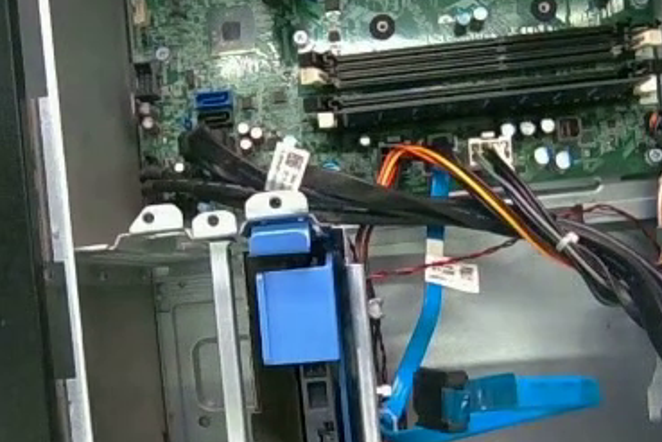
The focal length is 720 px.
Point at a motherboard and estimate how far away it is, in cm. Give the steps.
Location: (338, 6)
Edge pixels: (130, 18), (655, 18)
Apparent size = 655 − 130 = 525 px
Actual size ≈ 24.3 cm
Distance from the camera = focal length × actual size ÷ apparent size = 720 × 24.3 ÷ 525 = 33.3 cm
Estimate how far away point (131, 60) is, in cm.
33.8
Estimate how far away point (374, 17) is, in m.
0.333
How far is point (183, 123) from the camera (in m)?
0.332
